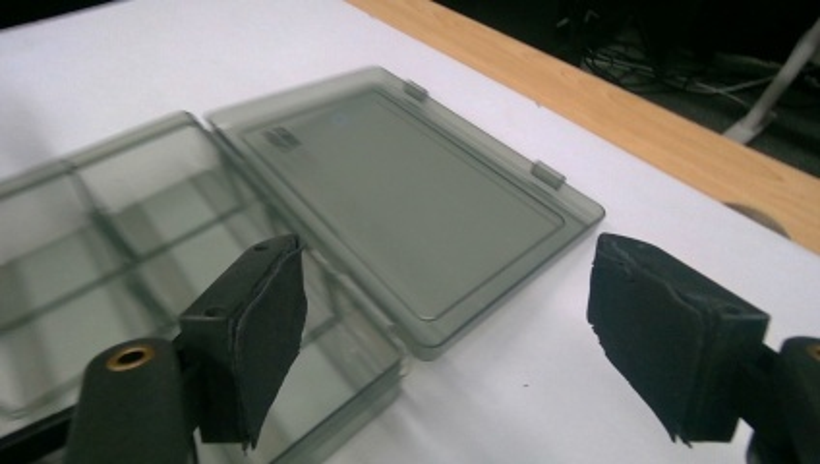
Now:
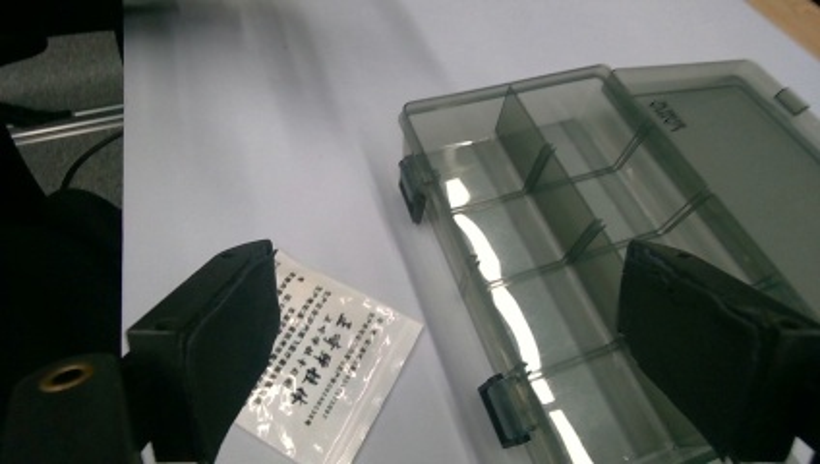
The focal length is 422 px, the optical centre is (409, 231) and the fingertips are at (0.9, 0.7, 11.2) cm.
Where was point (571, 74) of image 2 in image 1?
[154, 131]
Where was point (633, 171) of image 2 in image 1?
[262, 204]
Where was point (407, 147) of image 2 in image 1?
out of view
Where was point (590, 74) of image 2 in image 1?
[180, 123]
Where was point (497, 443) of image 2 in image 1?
out of view
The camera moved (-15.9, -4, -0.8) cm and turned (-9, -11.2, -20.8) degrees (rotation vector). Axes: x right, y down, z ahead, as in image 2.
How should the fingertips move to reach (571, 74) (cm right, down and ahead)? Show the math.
Same point in image 1: (154, 131)
Lens distortion: small
Without the rotation = (154, 131) rotated by (9, 11.2, 20.8) degrees = (303, 1)
Disparity in x = 303 - 571 = -268 px
Pixels from centre = 303 - 409 = -106 px
Depth = (focal length × move right - pixels from centre × move ahead) / disparity = (422 × (-15.9) - (-106) × (-0.8)) / (-268) = (-6709.8 - 84.8) / (-268) = -6794.6 / (-268) = 25.4 cm
Right of the camera = (x - centre x) × depth / focal length = (571 - 409) × 25.4 / 422 = 9.8 cm
Down from the camera = (y - centre y) × depth / focal length = (74 - 231) × 25.4 / 422 = -9.4 cm
From the fingertips = (right, down, depth) - fingertips = (9.8, -9.4, 25.4) - (0.9, 0.7, 11.2) = (8.9, -10.1, 14.2) cm
Between the fingers? no
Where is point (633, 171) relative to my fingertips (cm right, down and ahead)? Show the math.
Same point in image 1: (262, 204)
Lens distortion: small
Without the rotation = (262, 204) rotated by (9, 11.2, 20.8) degrees = (375, 104)
Disparity in x = 375 - 633 = -258 px
Pixels from centre = 375 - 409 = -34 px
Depth = (focal length × move right - pixels from centre × move ahead) / disparity = (422 × (-15.9) - (-34) × (-0.8)) / (-258) = (-6709.8 - 27.2) / (-258) = -6737 / (-258) = 26.1 cm
Right of the camera ≈ 14.0 cm
Down from the camera ≈ -3.8 cm
From the fingertips = (right, down, depth) - fingertips = (14.0, -3.8, 26.1) - (0.9, 0.7, 11.2) = (13.1, -4.5, 14.9) cm
Between the fingers? no
